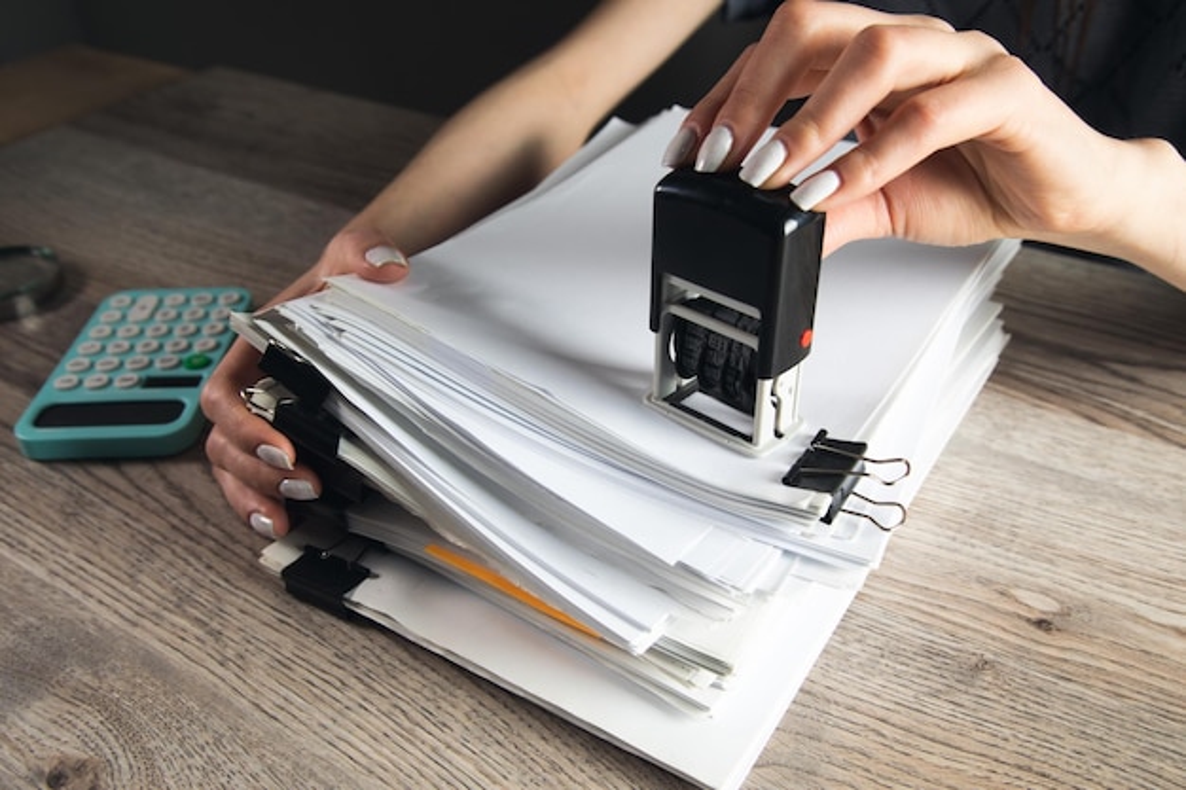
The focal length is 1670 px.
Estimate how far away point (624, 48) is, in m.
0.753
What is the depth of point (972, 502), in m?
0.559
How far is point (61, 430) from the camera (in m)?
0.590
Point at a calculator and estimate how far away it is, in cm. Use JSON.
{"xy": [133, 376], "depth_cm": 61.4}
